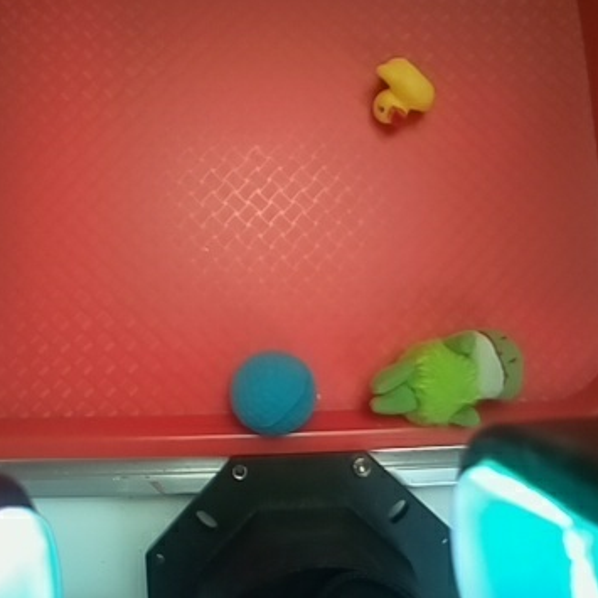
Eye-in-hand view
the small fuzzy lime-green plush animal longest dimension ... 71 mm.
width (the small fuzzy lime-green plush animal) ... 40 mm.
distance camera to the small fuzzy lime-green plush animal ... 258 mm.
